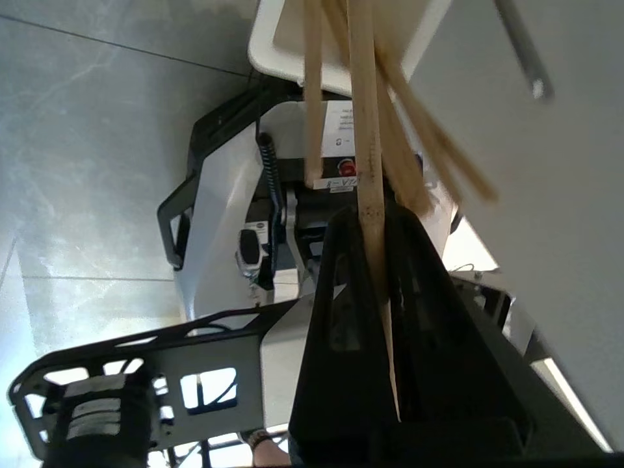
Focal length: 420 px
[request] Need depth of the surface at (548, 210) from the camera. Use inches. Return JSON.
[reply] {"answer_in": 6.4}
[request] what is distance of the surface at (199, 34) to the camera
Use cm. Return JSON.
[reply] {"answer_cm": 71.9}
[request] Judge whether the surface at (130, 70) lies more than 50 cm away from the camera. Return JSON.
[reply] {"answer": true}
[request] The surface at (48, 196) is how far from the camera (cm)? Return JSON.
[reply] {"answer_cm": 89.8}
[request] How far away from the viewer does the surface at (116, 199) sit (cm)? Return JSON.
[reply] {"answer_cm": 93.6}
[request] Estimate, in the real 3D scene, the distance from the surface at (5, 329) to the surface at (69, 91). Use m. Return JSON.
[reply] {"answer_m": 0.456}
